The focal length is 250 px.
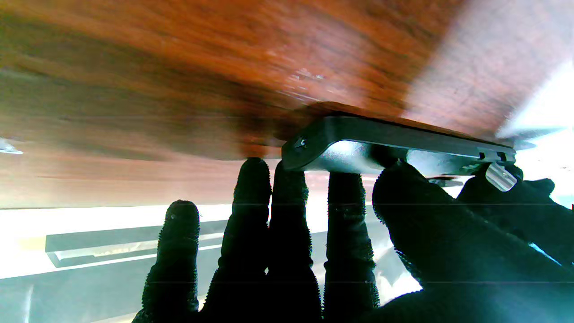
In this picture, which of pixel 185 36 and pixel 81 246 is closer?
pixel 185 36

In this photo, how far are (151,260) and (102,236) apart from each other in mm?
87

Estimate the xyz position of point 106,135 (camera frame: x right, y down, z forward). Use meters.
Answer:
(-0.066, -0.010, 0.090)

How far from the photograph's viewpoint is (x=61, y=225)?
0.361m

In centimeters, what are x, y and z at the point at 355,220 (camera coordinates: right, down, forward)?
(3.2, 2.6, 11.0)

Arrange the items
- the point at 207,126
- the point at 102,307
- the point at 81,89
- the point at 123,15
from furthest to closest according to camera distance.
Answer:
1. the point at 102,307
2. the point at 207,126
3. the point at 81,89
4. the point at 123,15

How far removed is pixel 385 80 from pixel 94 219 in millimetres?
469

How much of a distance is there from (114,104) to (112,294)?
1.451 ft

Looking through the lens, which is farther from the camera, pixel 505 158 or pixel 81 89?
pixel 505 158

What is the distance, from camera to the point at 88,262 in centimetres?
37.1

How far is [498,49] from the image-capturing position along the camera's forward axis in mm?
54

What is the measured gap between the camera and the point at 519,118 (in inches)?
3.91

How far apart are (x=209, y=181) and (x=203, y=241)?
0.304 m

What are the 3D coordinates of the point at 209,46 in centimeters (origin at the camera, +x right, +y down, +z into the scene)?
(-1.5, -2.3, 4.8)

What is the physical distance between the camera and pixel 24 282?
329 millimetres

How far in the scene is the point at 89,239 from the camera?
37.7 centimetres

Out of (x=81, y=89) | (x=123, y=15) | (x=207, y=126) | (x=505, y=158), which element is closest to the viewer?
(x=123, y=15)

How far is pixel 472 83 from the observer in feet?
0.226

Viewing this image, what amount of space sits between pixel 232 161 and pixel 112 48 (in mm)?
99

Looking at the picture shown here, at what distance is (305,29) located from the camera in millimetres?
45

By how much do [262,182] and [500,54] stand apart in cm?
8.8

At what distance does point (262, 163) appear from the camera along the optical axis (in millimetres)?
116

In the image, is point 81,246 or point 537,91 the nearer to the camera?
point 537,91
